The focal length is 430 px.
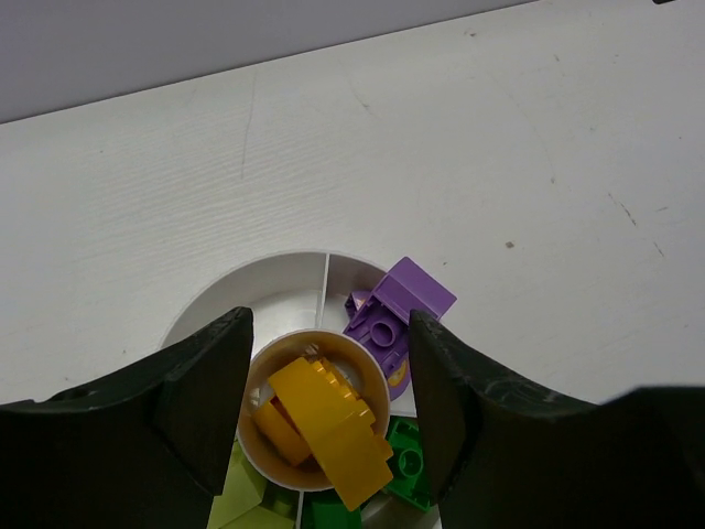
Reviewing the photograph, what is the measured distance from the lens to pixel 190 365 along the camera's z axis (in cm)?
9.3

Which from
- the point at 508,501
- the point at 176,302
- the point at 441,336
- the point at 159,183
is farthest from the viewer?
the point at 159,183

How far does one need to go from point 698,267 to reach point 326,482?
1.158 feet

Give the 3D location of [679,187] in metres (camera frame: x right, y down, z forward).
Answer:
(0.287, -0.069, 0.366)

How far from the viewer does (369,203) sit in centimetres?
33.2

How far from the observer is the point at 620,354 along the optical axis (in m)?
0.315

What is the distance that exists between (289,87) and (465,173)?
6.33 inches

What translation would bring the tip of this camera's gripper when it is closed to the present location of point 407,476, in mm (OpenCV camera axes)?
(34, 78, 47)

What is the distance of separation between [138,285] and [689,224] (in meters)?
0.435

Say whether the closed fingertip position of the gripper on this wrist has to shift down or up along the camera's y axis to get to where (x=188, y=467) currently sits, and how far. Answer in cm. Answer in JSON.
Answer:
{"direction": "down", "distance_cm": 2.5}

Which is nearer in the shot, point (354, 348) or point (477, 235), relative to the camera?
point (354, 348)

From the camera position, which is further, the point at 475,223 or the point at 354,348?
the point at 475,223

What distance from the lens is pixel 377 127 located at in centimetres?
35.3

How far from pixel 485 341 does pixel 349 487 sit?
0.191 meters

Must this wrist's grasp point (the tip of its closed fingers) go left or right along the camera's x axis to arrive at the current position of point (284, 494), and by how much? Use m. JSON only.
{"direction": "left", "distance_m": 0.021}

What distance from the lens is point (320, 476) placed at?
0.551ft

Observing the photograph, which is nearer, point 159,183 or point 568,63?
point 159,183

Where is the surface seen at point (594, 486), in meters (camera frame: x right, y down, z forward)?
(0.026, 0.022, 0.044)

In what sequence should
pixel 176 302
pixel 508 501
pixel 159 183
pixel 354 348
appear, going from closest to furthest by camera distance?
pixel 508 501 < pixel 354 348 < pixel 176 302 < pixel 159 183

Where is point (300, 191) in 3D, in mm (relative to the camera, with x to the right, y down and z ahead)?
(-33, -59, 329)

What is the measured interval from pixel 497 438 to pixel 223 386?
7.7 centimetres

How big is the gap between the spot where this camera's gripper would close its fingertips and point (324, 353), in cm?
4.3

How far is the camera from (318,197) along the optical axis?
329mm

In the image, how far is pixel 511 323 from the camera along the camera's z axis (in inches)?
12.36

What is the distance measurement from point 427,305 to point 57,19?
0.290 m

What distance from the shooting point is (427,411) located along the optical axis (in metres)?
0.111

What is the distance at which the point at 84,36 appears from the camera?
28.7 centimetres
